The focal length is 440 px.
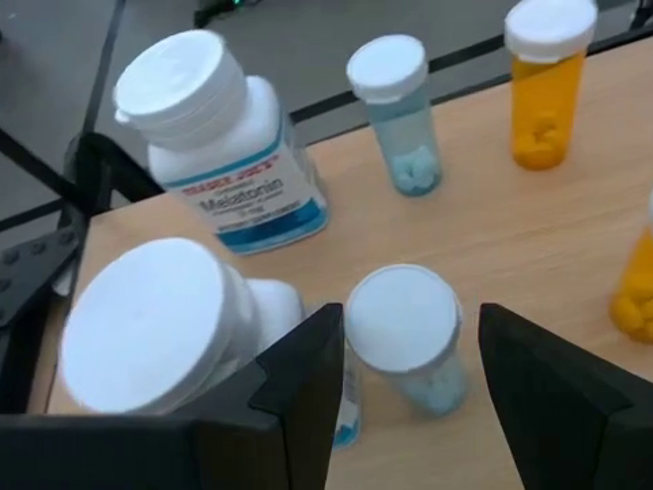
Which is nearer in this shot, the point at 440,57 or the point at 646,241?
the point at 646,241

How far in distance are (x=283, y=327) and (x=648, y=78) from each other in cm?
19.1

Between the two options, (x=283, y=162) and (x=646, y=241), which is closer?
(x=646, y=241)

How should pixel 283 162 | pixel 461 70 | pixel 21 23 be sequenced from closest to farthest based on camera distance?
pixel 283 162 < pixel 461 70 < pixel 21 23

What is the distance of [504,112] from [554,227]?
0.07m

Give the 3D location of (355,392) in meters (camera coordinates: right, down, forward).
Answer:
(0.010, 0.049, 0.144)

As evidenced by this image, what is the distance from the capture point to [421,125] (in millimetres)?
160

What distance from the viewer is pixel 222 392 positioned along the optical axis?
0.07m

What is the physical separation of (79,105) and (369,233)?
8.012 ft

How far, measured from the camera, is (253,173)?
15.7cm

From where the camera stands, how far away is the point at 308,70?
68.51 inches

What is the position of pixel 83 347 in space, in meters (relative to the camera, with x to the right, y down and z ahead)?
(-0.049, 0.021, 0.094)

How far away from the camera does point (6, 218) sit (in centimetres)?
191.6

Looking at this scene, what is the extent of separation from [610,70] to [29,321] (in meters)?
0.34

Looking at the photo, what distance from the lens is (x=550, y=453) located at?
69 millimetres

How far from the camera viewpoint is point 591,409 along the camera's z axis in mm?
57

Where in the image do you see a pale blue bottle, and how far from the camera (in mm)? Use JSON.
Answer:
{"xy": [406, 338], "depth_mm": 95}

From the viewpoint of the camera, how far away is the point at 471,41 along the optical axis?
1506 millimetres
